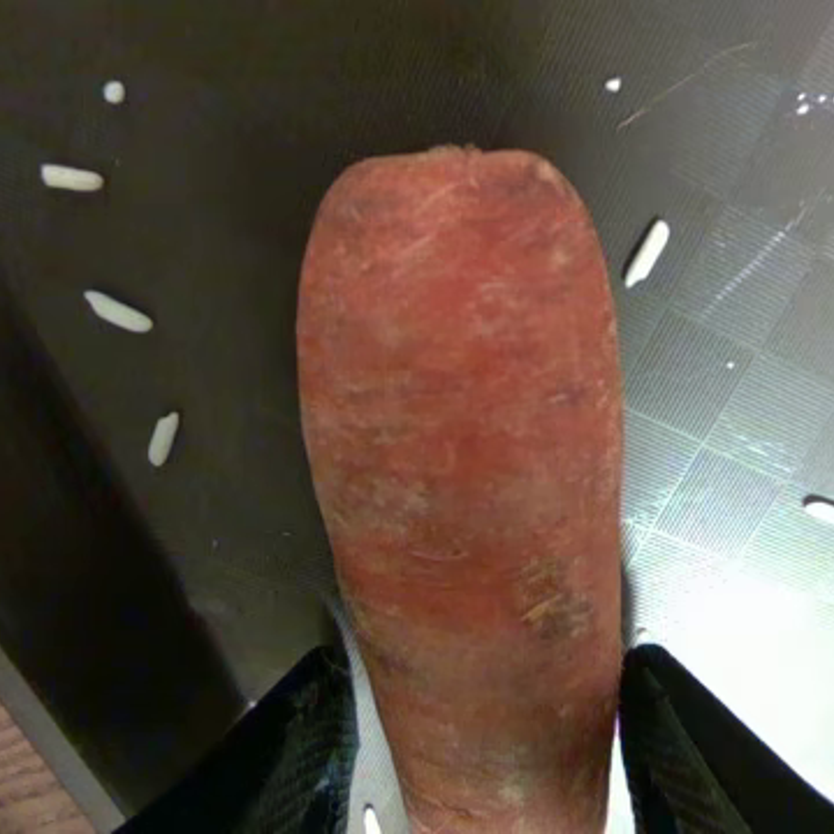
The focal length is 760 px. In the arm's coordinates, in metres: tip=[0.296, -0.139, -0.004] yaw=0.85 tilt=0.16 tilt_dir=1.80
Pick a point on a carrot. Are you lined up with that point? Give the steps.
Carrot: at (459, 316)
Going straight down, the gripper lands at: (479, 683)
Error right in the picture ≈ -0.004 m
Error up in the picture ≈ 0.051 m
Picture right, in the arm's axes = (cos(yaw), sin(yaw)) = (cos(0.85), sin(0.85)) = (0.660, 0.751)
Picture up, in the arm's axes = (-sin(yaw), cos(yaw)) = (-0.751, 0.660)
Move = error right × picture right + error up × picture up = -0.004 × (0.660, 0.751) + 0.051 × (-0.751, 0.660) = (-0.041, 0.031) m
Target = tip + move = (0.296, -0.139) + (-0.041, 0.031) = (0.255, -0.108) m
Length of the move = √((-0.041)² + 0.031²) = 0.051 m
Lined up (within 0.02 m)? 0.051 ≥ 0.02, so no
